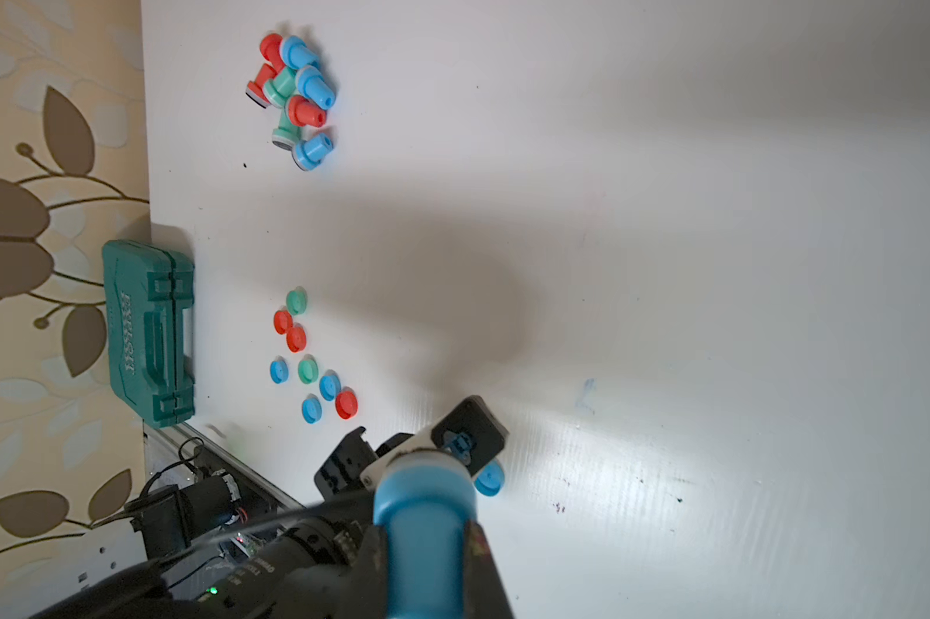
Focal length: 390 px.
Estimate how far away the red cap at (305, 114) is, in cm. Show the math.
Actual size ≈ 4.1 cm
Edges: (287, 102), (322, 126)
Size in the image = √((322 − 287)² + (126 − 102)²) = 42 px
Depth = focal length × actual size / size in the image = 390 × 4.1 / 42 = 38.1 cm
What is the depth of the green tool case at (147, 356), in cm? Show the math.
Actual size ≈ 24.5 cm
Edges: (147, 244), (148, 423)
Size in the image = √((148 − 147)² + (423 − 244)²) = 179 px
Depth = focal length × actual size / size in the image = 390 × 24.5 / 179 = 53.4 cm
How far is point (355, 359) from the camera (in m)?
0.391
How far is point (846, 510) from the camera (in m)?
0.200
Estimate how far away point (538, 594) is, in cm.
30.5
